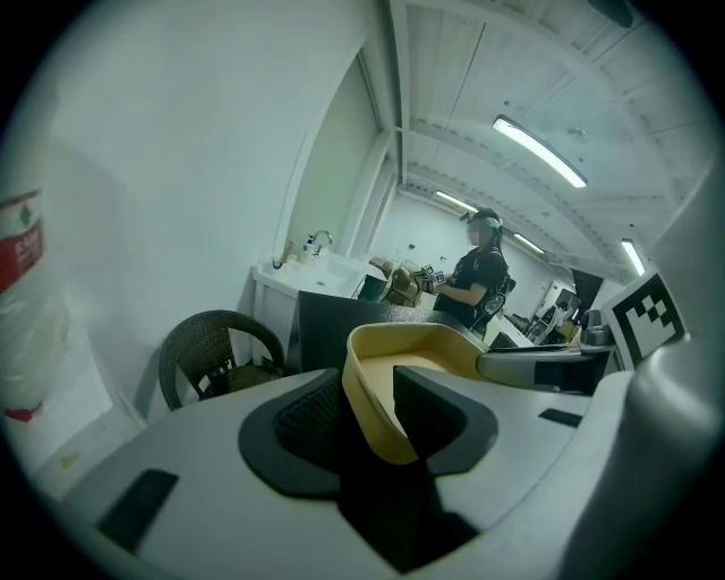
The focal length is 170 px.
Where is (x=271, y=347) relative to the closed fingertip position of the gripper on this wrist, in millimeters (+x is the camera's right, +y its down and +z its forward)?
(-450, 237, 623)

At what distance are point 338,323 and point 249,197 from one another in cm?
69.2

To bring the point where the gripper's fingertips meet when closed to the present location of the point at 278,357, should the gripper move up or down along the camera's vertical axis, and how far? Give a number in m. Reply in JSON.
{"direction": "down", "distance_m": 0.296}

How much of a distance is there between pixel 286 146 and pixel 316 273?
31.26 inches

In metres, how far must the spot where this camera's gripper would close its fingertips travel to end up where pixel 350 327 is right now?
0.131

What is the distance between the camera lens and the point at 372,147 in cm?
195.6

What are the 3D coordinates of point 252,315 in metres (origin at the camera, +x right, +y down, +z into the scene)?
(-0.663, 0.172, 0.900)

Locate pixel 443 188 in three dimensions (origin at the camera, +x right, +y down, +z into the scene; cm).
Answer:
(183.9, -227.4, 344.7)

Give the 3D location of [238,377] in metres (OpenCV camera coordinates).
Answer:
(-0.601, 0.438, 0.653)

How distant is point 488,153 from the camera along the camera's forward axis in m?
1.680

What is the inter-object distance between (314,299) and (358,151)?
80.87 inches

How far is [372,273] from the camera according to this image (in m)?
1.989

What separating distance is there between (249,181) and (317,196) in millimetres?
823

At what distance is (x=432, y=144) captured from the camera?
2.206 metres

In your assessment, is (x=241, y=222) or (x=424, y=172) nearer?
(x=241, y=222)

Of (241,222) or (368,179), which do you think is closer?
(241,222)

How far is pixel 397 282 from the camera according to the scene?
289.1cm

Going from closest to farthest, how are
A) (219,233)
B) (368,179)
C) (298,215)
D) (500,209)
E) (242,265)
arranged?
(219,233)
(242,265)
(298,215)
(368,179)
(500,209)

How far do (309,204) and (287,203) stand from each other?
1.472 feet

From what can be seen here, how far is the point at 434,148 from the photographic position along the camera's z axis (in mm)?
2325

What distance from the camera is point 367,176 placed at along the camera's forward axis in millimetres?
2098

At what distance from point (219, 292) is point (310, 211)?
957mm

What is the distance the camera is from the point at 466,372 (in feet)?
0.500

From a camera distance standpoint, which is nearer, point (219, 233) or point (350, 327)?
point (350, 327)

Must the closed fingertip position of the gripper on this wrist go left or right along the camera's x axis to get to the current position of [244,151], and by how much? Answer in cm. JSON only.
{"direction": "left", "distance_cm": 43.9}

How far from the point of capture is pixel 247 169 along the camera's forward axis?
0.500m

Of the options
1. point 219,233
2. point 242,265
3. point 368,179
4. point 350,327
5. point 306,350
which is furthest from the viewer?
point 368,179
